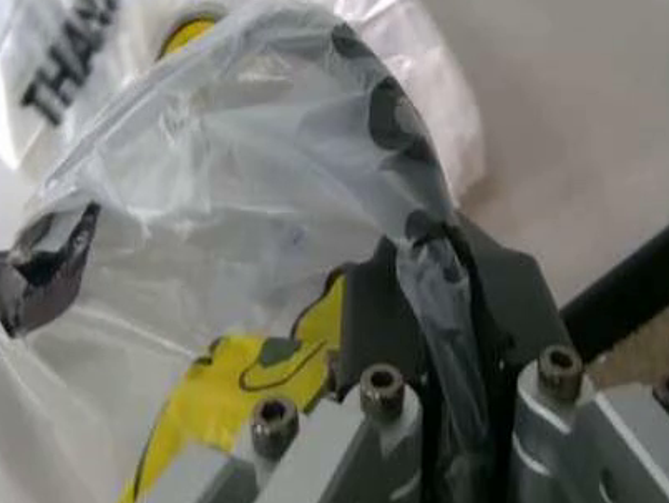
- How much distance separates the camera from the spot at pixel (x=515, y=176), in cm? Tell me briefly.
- The camera is separated from the spot at pixel (x=515, y=176) by 42.2 centimeters.
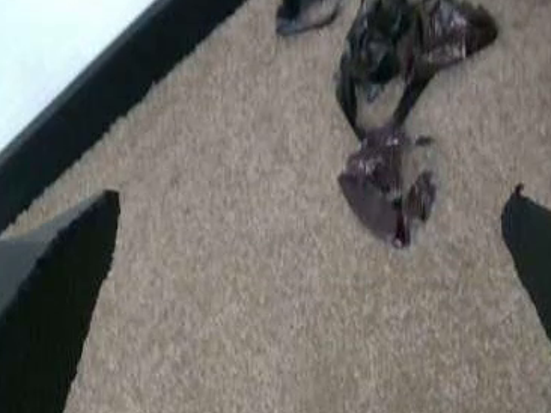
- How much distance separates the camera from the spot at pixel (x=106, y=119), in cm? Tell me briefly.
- The camera is separated from the spot at pixel (x=106, y=119) by 43.6 centimeters.
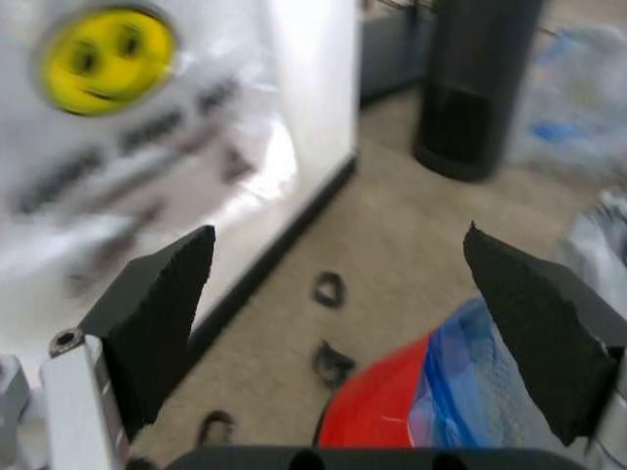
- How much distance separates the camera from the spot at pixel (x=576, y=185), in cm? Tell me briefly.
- The camera is separated from the spot at pixel (x=576, y=185) by 75.2 centimeters.
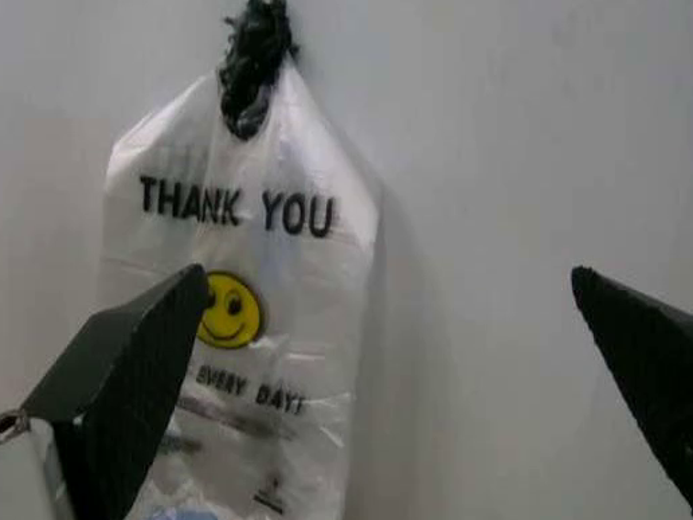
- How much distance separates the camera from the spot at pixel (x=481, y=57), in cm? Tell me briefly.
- The camera is separated from the spot at pixel (x=481, y=57) by 44.0 centimeters.
